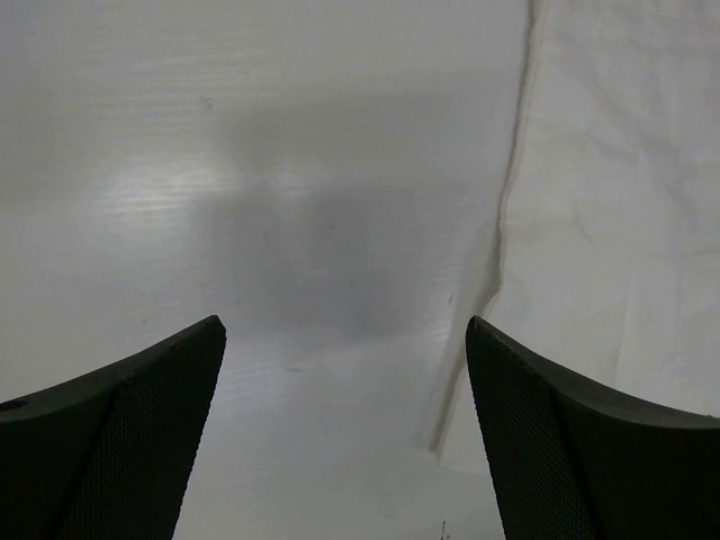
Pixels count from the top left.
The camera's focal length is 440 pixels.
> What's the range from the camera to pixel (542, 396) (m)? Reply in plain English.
The depth is 0.086 m.
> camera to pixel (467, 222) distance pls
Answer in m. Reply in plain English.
That's 0.292 m.
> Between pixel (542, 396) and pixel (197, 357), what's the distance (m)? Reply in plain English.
Close to 0.091 m.
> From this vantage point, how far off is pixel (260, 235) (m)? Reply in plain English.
It's about 0.263 m away.
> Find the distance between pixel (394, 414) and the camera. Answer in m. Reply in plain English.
0.312 m.
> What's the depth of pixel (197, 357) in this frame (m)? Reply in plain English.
The camera is 0.126 m from pixel (197, 357).
